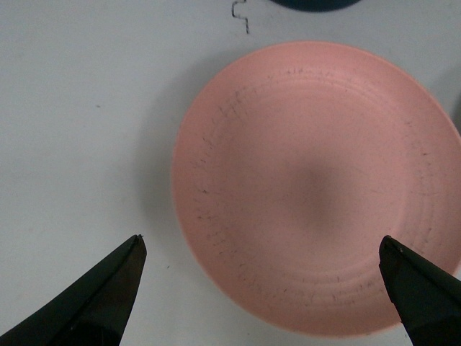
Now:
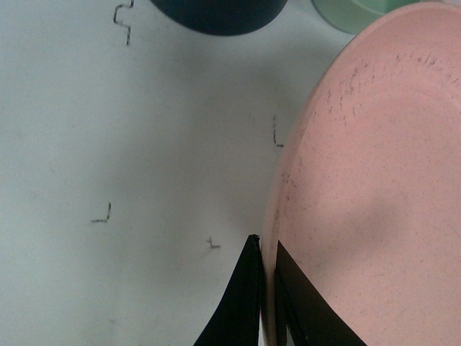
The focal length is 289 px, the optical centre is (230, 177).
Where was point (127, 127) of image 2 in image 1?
[261, 100]
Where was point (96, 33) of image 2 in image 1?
[220, 28]
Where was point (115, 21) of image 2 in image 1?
[234, 16]
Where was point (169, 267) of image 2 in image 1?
[322, 220]
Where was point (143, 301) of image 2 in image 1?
[304, 253]
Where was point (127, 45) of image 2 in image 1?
[248, 34]
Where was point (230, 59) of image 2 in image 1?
[339, 31]
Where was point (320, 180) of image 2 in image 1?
out of view
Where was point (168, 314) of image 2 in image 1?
[329, 264]
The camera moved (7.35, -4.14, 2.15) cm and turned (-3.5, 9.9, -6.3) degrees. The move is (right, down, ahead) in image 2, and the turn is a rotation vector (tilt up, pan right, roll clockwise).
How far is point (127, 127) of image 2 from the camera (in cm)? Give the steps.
In image 1: (261, 100)
Lens distortion: small
With the camera's turn undone = (261, 100) rotated by (3.5, -9.9, 6.3) degrees = (220, 82)
Shift in x = 220 - 127 = 93 px
Pixels from centre = 220 - 230 = -10 px
Depth = (focal length * move right - pixels from centre * move ahead) / shift = (289 * 7.35 - (-10) * 2.15) / 93 = (2124.15 - (-21.5)) / 93 = 2145.65 / 93 = 23.1 cm
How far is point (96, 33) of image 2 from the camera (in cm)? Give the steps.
In image 1: (220, 28)
Lens distortion: small
With the camera's turn undone = (220, 28) rotated by (3.5, -9.9, 6.3) degrees = (187, -1)
Shift in x = 187 - 96 = 91 px
Pixels from centre = 187 - 230 = -43 px
Depth = (focal length * move right - pixels from centre * move ahead) / shift = (289 * 7.35 - (-43) * 2.15) / 91 = (2124.15 - (-92.45)) / 91 = 2216.6 / 91 = 24.4 cm
